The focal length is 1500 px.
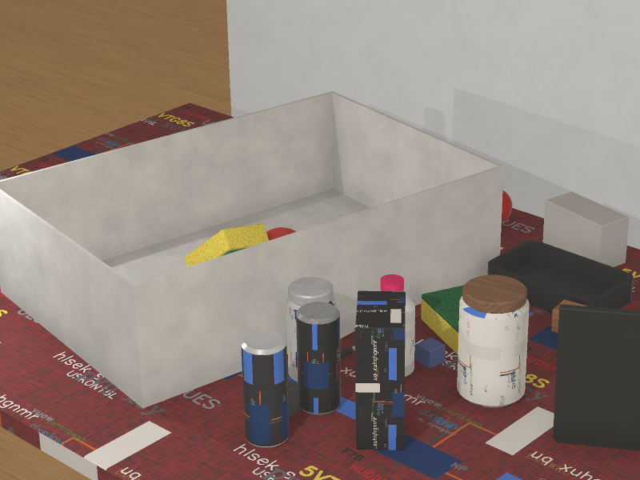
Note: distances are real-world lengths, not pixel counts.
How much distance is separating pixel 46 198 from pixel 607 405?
87.0cm

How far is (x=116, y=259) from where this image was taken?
2244 mm

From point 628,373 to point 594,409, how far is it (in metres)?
0.071

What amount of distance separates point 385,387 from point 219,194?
2.239ft

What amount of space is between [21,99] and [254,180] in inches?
119.32

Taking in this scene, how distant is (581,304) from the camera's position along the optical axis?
2.026 m

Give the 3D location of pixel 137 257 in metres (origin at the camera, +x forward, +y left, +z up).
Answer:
(2.250, 0.274, -0.026)

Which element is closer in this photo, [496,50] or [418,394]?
[418,394]

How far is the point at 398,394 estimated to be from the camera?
1.741m

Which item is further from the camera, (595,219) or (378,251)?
(595,219)

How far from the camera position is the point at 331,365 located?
71.61 inches

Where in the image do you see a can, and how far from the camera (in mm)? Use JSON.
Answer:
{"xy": [265, 389], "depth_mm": 1744}

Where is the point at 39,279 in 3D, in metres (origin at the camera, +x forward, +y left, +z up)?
(2.029, 0.379, -0.053)

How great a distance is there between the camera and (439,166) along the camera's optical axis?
2.226m

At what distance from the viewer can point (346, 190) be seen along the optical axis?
2.442 meters

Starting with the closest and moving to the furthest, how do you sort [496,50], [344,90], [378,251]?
[378,251]
[496,50]
[344,90]

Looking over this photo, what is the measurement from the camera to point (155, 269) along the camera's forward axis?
7.260 feet

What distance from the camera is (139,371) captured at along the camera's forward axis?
1.846 metres
